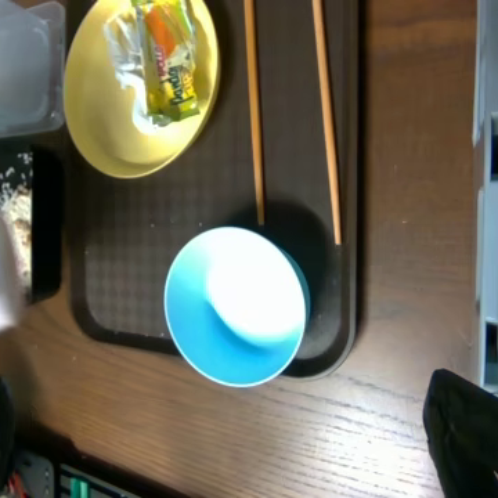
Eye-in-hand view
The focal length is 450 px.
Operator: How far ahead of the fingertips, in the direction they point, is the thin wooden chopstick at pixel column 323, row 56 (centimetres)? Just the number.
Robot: 29.2
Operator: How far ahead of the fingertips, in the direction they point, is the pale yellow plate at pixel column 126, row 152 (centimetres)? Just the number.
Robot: 36.7
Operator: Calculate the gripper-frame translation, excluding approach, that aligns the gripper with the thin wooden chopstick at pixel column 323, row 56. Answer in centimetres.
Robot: 8.2 to the right, then 6.2 up
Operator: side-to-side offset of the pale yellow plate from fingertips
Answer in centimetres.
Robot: 8.5 to the left
